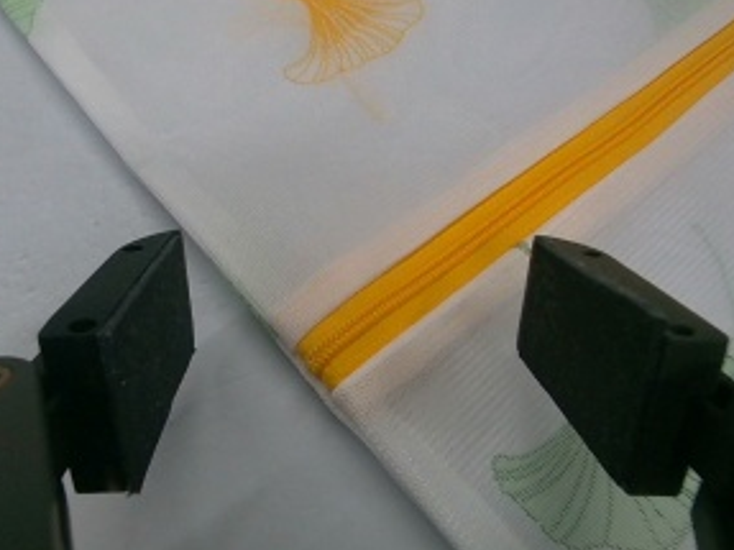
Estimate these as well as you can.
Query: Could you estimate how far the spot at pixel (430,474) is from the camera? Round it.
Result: It's roughly 11 cm from the lens.
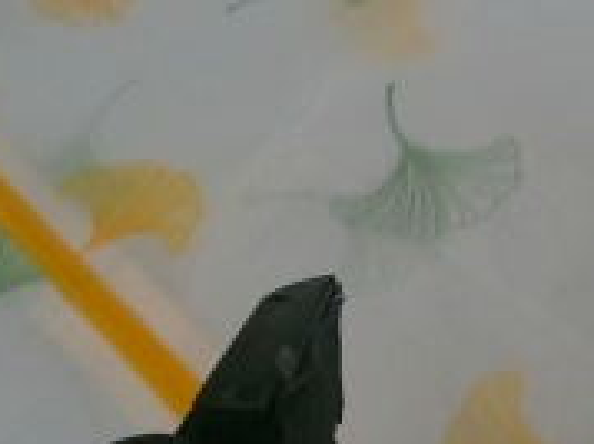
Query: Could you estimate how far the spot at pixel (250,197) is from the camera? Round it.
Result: It's roughly 22 cm from the lens.
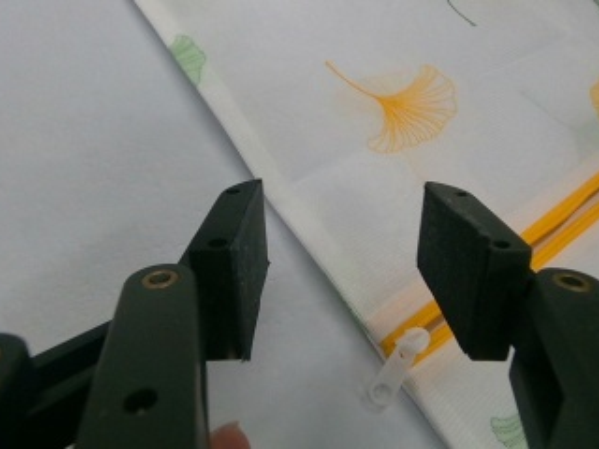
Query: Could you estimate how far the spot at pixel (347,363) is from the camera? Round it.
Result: It's roughly 13 cm from the lens.
